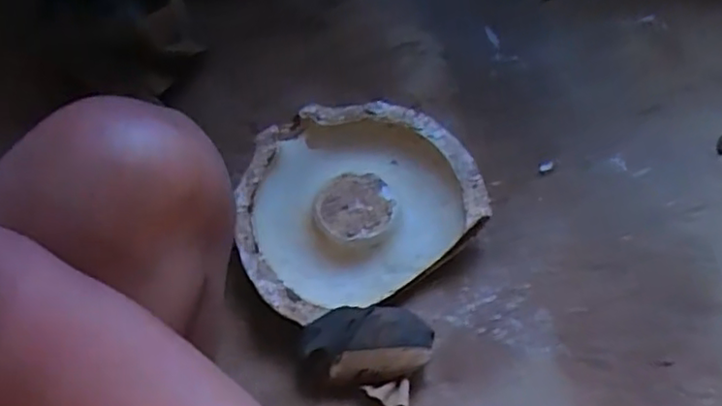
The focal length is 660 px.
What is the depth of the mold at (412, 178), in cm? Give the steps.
Opposite edges: (235, 212), (491, 212)
True size ≈ 31.3 cm
Size in pixels = 491 - 235 = 256 px
Distance = focal length × true size / size in pixels = 660 × 31.3 / 256 = 80.7 cm
